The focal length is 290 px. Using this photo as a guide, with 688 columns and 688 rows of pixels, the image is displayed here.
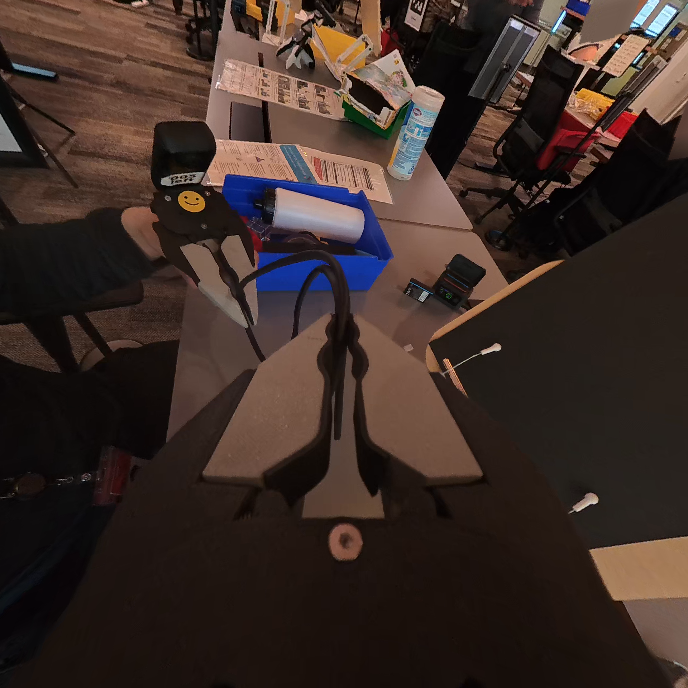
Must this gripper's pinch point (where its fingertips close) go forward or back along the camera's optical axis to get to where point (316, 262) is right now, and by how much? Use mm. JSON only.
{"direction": "forward", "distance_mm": 339}

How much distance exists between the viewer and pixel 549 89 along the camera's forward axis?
1.896 m

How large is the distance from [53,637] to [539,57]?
7753mm

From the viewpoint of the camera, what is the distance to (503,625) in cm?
4.1

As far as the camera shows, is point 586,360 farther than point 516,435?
No

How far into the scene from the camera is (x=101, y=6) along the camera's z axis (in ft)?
9.541

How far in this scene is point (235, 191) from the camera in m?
0.560

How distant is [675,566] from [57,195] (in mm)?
2372

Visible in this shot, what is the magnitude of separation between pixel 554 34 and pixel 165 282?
278.36 inches

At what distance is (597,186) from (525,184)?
2.193ft

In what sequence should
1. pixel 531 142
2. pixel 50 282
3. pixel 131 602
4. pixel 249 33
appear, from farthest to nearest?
pixel 531 142 > pixel 249 33 > pixel 50 282 > pixel 131 602

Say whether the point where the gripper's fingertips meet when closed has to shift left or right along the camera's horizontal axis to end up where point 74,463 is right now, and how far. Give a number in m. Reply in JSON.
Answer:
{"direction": "left", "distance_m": 0.339}

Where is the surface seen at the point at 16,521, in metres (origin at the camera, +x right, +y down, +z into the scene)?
(-0.344, 0.186, 0.303)

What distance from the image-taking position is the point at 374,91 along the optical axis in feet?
2.978

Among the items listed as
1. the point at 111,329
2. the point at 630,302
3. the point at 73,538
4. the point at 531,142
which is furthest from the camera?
the point at 531,142

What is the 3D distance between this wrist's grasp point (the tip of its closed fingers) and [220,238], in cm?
23.7

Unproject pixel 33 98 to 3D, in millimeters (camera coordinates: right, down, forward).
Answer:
(-2014, -1596, 1872)

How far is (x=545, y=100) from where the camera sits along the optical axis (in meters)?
1.943

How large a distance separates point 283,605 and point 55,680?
3.0cm

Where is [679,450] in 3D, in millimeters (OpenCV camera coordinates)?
(316, 100, 272)

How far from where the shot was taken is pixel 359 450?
7.6 centimetres

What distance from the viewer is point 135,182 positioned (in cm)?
168.8

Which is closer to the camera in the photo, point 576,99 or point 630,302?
point 630,302

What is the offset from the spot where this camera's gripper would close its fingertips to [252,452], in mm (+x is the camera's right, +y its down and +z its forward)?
(-22, 40, -83)

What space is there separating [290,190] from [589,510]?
2.211ft

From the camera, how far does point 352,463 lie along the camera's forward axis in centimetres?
41.6

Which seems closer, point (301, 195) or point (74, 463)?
point (74, 463)
